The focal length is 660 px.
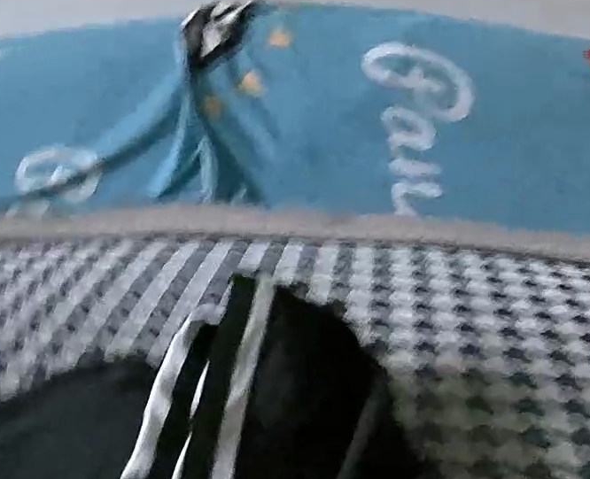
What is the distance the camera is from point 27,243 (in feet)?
1.614

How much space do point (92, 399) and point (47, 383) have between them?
30 mm

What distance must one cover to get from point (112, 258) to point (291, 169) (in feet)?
0.496

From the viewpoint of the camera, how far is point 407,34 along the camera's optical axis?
0.506m

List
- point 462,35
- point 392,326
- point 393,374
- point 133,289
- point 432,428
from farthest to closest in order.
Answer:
1. point 462,35
2. point 133,289
3. point 392,326
4. point 393,374
5. point 432,428

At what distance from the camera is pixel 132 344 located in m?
0.345

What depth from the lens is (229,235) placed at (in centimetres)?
48.7

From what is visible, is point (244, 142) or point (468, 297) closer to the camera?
point (468, 297)

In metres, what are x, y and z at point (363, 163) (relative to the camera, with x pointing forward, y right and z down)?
(0.506, 0.053, -0.059)

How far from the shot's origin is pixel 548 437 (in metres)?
0.273

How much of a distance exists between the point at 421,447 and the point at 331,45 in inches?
13.37

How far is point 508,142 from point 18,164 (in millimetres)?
400

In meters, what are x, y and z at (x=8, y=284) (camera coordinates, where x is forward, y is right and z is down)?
(0.421, -0.194, 0.026)

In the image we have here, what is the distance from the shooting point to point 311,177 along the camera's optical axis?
1.669 ft

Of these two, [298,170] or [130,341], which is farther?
[298,170]

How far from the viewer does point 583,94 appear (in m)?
0.493

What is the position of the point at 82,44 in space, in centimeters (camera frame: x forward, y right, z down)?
(52.7, -17.0, -17.2)

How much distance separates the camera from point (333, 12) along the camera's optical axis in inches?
20.58

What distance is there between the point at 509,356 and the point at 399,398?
0.248 feet

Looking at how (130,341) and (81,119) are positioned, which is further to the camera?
(81,119)

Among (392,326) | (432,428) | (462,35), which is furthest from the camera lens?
(462,35)

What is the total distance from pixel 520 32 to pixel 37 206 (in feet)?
1.393

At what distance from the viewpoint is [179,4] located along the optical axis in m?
0.594
